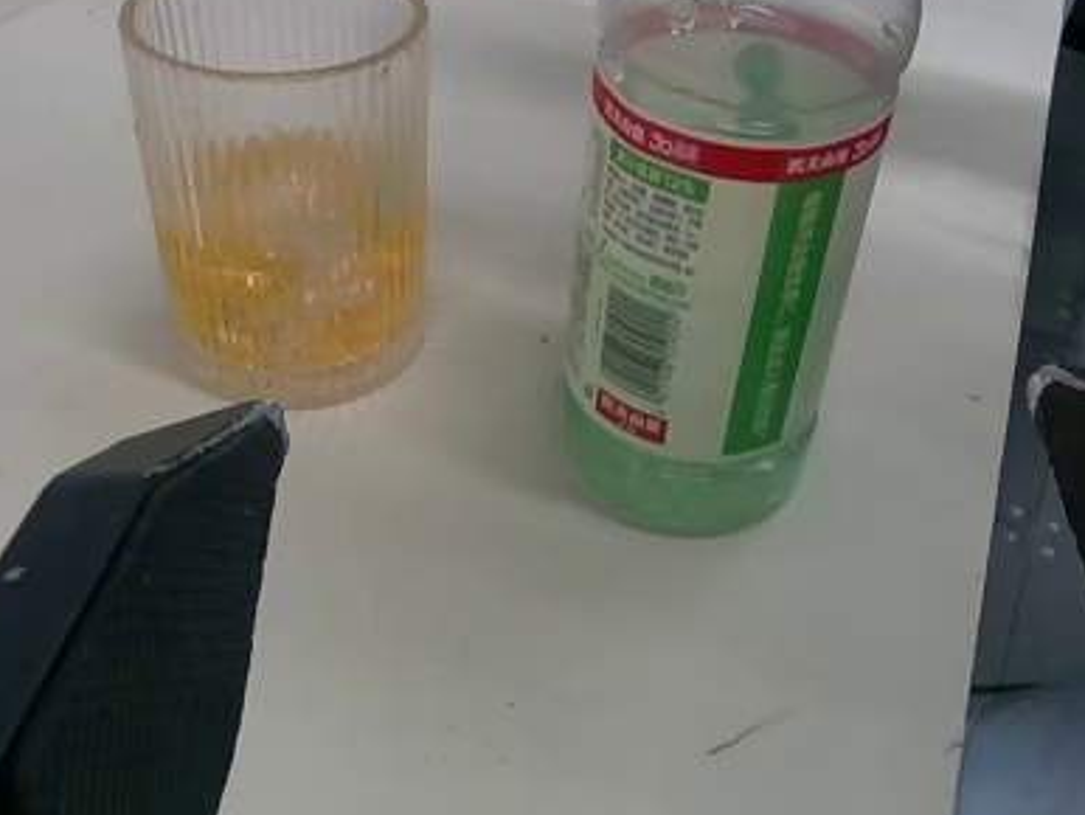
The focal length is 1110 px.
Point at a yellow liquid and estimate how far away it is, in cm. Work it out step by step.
Position in the image: (299, 262)
Endpoints: (167, 268), (423, 268)
Size in pixels = 423 − 167 = 256 px
Physical size ≈ 6.2 cm
Depth = focal length × physical size ÷ size in pixels = 1110 × 6.2 ÷ 256 = 26.9 cm
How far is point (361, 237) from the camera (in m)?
0.260
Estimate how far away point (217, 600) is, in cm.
8.2
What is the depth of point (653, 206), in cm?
21.4
